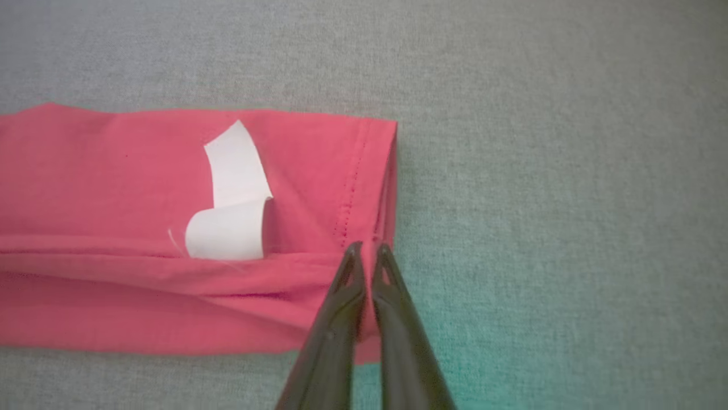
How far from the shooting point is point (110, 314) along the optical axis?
119 millimetres

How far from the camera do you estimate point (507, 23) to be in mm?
179

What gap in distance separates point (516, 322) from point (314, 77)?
164 mm

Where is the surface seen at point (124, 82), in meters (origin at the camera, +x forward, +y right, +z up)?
(0.166, -0.148, 0.089)

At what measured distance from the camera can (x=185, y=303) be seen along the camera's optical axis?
0.386 ft

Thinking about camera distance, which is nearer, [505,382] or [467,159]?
[505,382]

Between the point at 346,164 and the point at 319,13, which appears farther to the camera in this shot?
the point at 319,13

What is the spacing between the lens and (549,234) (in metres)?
0.130

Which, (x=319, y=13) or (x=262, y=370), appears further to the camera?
(x=319, y=13)

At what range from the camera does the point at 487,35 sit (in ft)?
0.572

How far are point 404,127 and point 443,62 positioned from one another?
54mm

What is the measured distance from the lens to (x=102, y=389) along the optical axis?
0.387 feet

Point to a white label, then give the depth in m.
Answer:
(233, 200), 0.125 m

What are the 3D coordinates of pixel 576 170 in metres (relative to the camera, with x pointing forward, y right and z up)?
(0.141, 0.109, 0.029)

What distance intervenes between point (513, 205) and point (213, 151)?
148 millimetres

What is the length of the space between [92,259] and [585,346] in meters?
0.207

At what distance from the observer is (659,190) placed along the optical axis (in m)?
0.137

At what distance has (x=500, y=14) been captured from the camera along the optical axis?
183 millimetres

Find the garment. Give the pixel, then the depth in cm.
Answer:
(114,188), 13.4 cm
